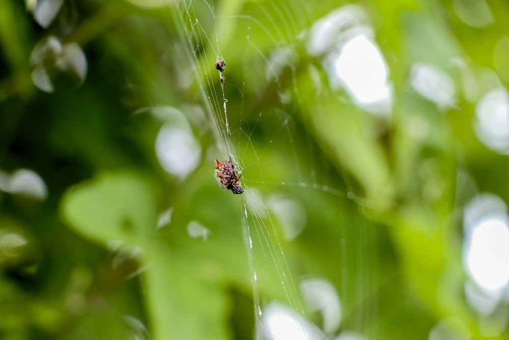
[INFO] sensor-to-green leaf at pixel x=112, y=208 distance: 0.222 meters
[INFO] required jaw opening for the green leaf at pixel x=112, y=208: 0.027 meters
